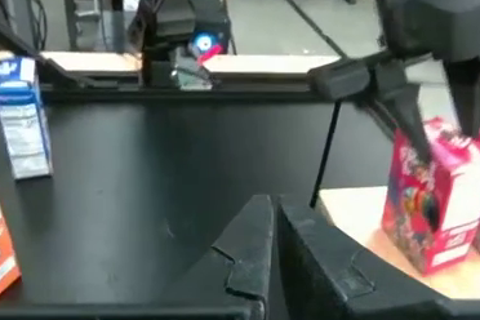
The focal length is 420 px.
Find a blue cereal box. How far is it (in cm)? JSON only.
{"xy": [16, 88], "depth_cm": 43.1}
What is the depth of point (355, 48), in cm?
324.3
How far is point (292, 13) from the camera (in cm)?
396.9
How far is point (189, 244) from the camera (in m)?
0.441
